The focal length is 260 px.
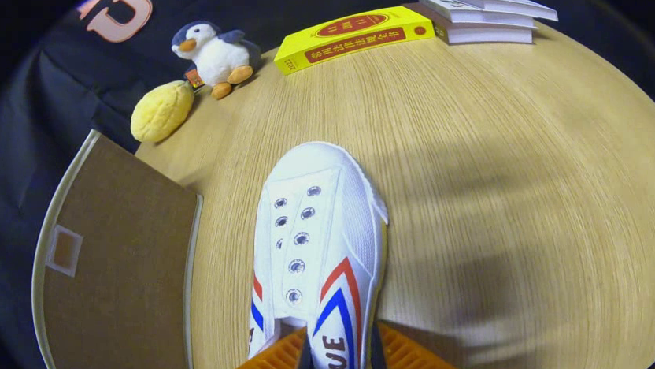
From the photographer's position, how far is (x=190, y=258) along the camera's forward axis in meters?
0.243

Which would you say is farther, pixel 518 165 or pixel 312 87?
pixel 312 87

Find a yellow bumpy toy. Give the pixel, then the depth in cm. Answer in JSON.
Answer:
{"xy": [162, 111], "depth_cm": 45.6}

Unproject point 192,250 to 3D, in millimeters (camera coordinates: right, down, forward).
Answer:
(-150, 77, 249)

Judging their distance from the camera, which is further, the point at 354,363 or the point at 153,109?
the point at 153,109

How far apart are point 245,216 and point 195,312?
5.04 inches

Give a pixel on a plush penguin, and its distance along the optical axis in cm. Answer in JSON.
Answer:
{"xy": [216, 57], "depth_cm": 42.4}

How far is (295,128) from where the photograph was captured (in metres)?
0.299

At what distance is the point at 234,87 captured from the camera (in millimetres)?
490

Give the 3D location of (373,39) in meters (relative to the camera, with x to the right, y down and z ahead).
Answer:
(0.067, -0.272, 0.349)

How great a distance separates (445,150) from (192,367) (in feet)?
1.116

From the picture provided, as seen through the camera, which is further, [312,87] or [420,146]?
[312,87]

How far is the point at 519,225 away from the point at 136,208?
0.322 metres

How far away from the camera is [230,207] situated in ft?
0.879

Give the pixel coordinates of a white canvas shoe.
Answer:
[318,246]

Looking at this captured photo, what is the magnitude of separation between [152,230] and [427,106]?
0.305 meters

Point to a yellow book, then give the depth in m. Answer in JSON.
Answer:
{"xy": [353, 36], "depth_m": 0.347}

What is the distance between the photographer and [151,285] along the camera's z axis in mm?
181

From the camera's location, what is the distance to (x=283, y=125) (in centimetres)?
31.4

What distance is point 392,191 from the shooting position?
0.198m

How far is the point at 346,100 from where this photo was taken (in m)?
0.292

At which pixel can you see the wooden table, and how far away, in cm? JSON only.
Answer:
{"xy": [499, 190], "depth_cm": 16.2}

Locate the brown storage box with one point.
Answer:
(121, 277)
